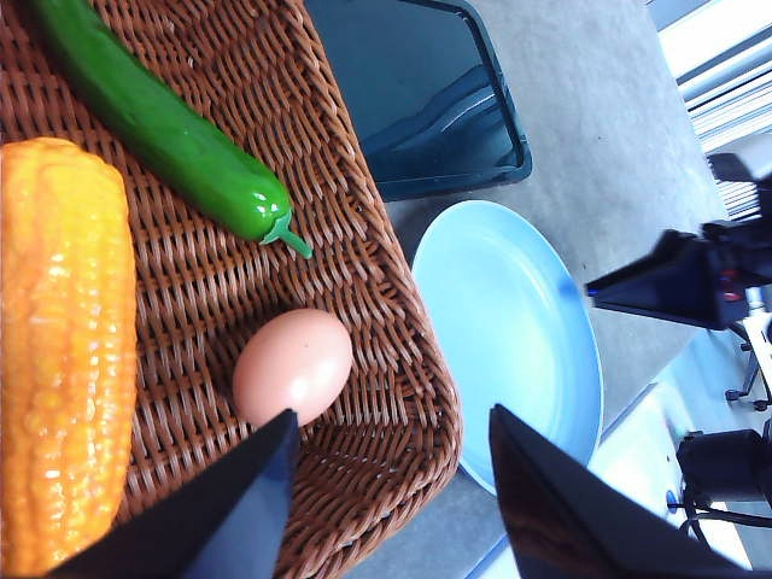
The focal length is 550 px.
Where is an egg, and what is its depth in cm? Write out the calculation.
Pixel: (293, 364)
Edge pixels: (235, 369), (352, 365)
Apparent size = √((352 - 235)² + (369 - 365)²) = 117 px
Real size ≈ 4.8 cm
Depth = focal length × real size / apparent size = 550 × 4.8 / 117 = 22.6 cm
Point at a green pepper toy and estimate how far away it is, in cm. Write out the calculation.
Pixel: (223, 181)
Edge pixels: (141, 159), (189, 107)
Apparent size = √((189 - 141)² + (159 - 107)²) = 71 px
Real size ≈ 2.9 cm
Depth = focal length × real size / apparent size = 550 × 2.9 / 71 = 22.5 cm
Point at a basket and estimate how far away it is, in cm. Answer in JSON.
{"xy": [245, 60], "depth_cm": 26.2}
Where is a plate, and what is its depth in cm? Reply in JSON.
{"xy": [504, 304], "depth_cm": 40.8}
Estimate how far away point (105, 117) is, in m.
0.221
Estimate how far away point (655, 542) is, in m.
0.073
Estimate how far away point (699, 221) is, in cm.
78.5
